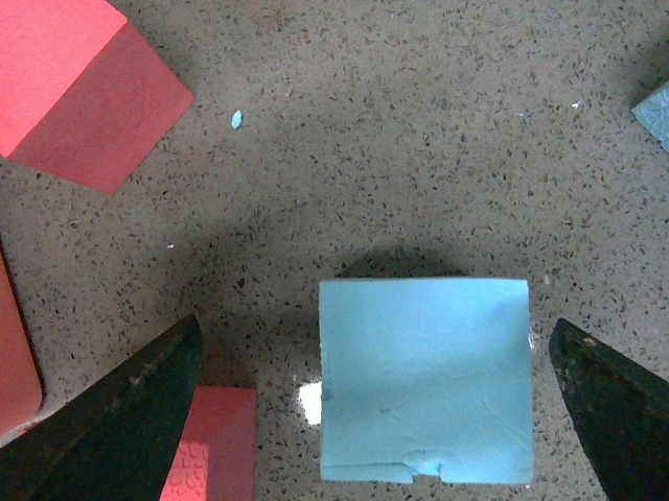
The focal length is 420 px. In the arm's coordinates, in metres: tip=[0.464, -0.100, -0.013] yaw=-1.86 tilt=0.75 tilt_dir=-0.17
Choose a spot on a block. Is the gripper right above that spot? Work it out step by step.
Block: pixel (423, 381)
Where the gripper would land: (375, 334)
Gap right in the image ≈ 0.013 m
Gap up in the image ≈ -0.013 m
Image right, in the arm's axes = (cos(yaw), sin(yaw)) = (cos(-1.86), sin(-1.86)) = (-0.285, -0.958)
Image up, in the arm's axes = (-sin(yaw), cos(yaw)) = (0.958, -0.285)
Move = gap right × image right + gap up × image up = 0.013 × (-0.285, -0.958) + (-0.013) × (0.958, -0.285) = (-0.016, -0.009) m
Goal = tip + move = (0.464, -0.100) + (-0.016, -0.009) = (0.448, -0.109) m
Distance to move = √((-0.016)² + (-0.009)²) = 0.018 m
Lined up (within 0.02 m)? 0.018 < 0.02, so yes
